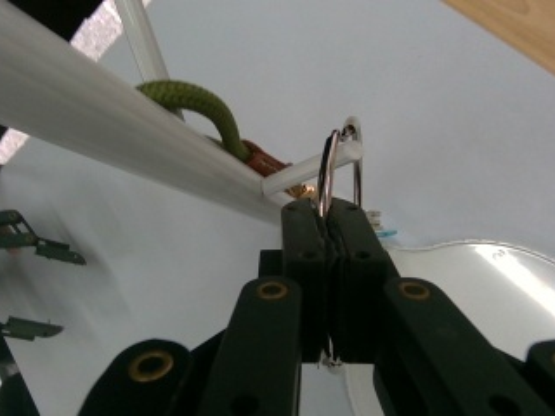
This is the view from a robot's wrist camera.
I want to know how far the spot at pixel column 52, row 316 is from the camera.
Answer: About 0.37 metres
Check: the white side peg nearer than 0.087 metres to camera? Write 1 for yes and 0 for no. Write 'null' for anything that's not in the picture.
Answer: 0
